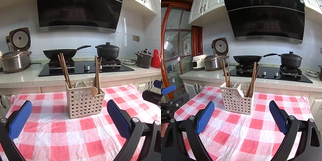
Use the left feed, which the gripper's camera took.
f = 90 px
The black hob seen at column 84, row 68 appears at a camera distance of 68 cm.
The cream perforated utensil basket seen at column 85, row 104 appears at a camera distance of 35 cm.
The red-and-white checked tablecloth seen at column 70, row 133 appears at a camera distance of 29 cm.
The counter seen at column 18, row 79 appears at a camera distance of 52 cm.
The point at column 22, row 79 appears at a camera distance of 51 cm.
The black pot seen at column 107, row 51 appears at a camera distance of 77 cm.
